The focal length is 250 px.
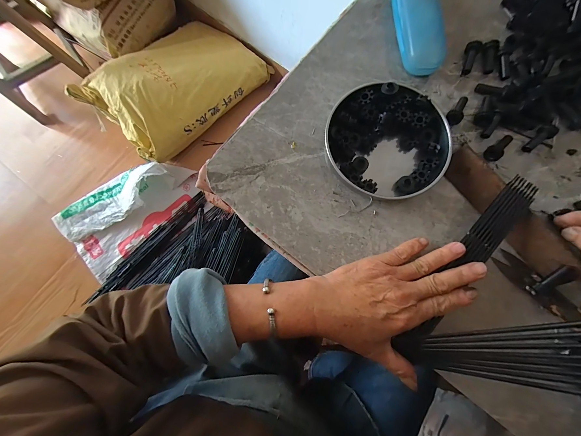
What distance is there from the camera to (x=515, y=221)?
26.0 cm

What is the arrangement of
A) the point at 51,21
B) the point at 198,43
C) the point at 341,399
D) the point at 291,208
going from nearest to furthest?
the point at 291,208 < the point at 341,399 < the point at 198,43 < the point at 51,21

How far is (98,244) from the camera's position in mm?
1086

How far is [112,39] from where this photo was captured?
3.513ft

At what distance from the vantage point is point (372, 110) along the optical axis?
28.7 centimetres

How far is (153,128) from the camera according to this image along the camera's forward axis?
98.4cm

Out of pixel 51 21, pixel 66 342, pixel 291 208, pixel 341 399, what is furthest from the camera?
pixel 51 21

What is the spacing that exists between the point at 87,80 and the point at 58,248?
0.780m

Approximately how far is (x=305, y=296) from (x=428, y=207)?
0.183 m

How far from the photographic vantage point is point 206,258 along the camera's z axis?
2.978 feet

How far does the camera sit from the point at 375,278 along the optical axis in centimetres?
24.6

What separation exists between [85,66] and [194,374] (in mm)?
1590

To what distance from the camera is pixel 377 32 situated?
13.23 inches

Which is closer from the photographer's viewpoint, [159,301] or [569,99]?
[159,301]

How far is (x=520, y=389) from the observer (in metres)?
0.259

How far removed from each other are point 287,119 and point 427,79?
196mm

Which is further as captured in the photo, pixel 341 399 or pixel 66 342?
pixel 341 399

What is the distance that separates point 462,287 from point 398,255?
7.0 cm

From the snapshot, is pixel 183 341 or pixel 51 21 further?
pixel 51 21

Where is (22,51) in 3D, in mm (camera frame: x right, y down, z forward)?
(-1668, -1035, 1528)

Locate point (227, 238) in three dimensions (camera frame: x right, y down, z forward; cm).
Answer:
(-23.4, 7.6, 91.2)

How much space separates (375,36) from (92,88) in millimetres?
1211

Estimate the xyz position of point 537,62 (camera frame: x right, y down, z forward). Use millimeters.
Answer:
(323, -204, 320)
